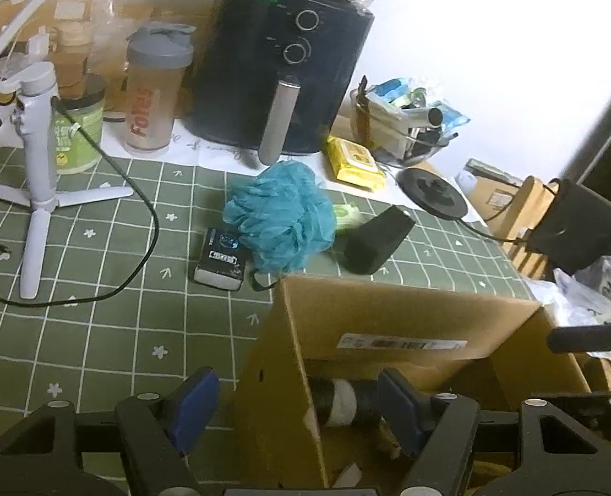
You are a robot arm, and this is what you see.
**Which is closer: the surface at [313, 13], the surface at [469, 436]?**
The surface at [469, 436].

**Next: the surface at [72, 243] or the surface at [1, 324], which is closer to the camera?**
The surface at [1, 324].

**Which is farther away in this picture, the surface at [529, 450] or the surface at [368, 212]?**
The surface at [368, 212].

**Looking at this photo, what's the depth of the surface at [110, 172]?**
52.2 centimetres.

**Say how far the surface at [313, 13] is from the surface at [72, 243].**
43.1 centimetres.

